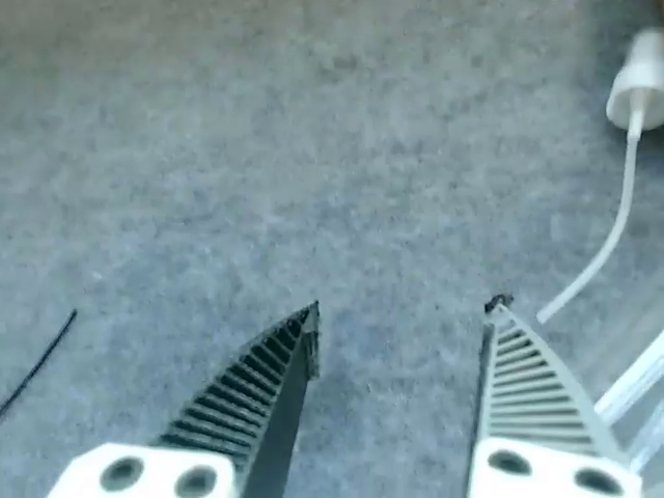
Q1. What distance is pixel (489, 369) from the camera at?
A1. I'd estimate 9.9 cm.

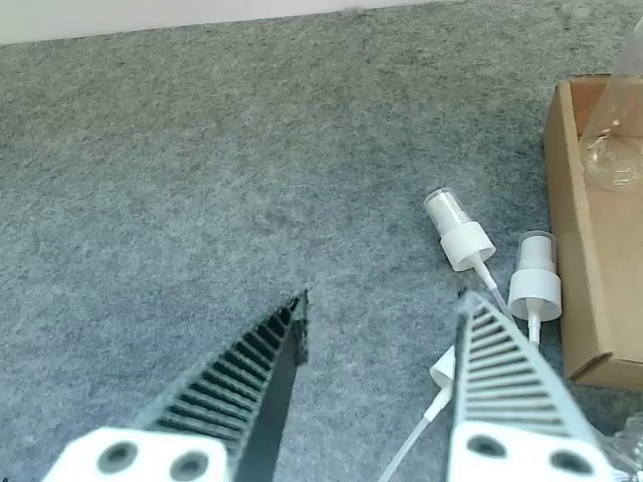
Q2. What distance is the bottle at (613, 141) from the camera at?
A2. I'd estimate 26.1 cm.

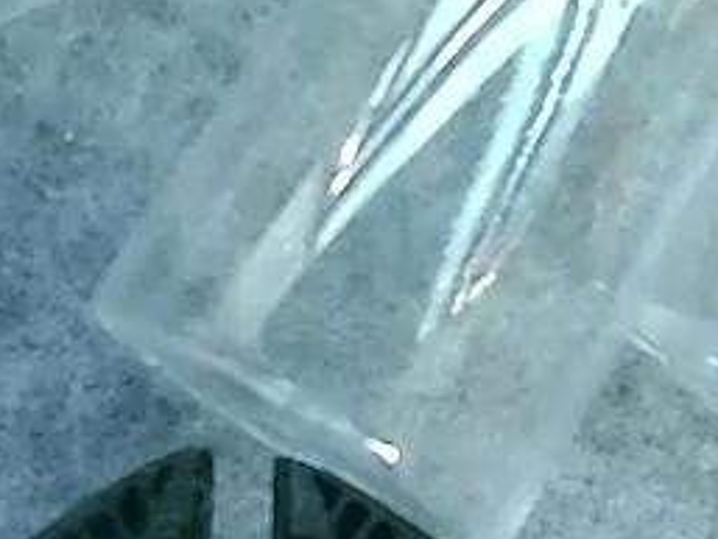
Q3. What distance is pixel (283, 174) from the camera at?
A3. I'd estimate 13.2 cm.

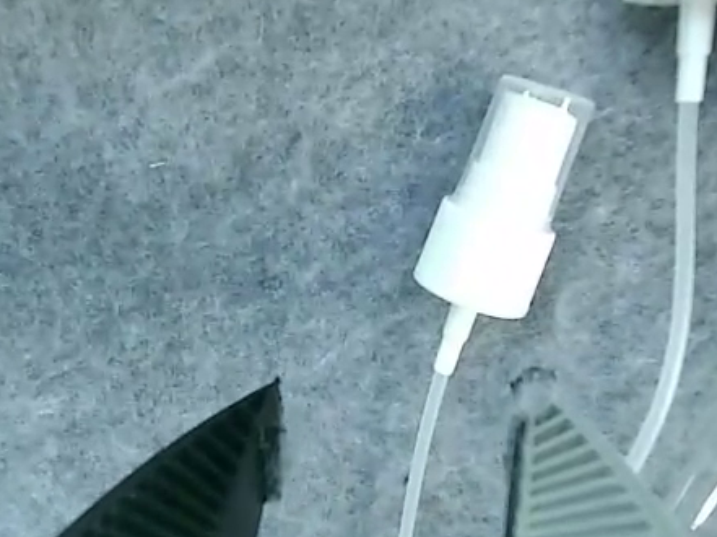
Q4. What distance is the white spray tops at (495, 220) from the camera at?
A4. I'd estimate 13.5 cm.

